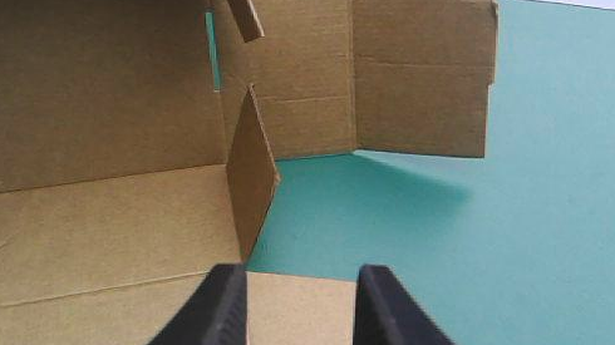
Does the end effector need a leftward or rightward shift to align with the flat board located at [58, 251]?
Left, no doubt.
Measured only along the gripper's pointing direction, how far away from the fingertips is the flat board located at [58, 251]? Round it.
Approximately 0.27 metres.
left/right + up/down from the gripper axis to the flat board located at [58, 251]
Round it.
Shift 0.16 metres to the left and 0.14 metres down.
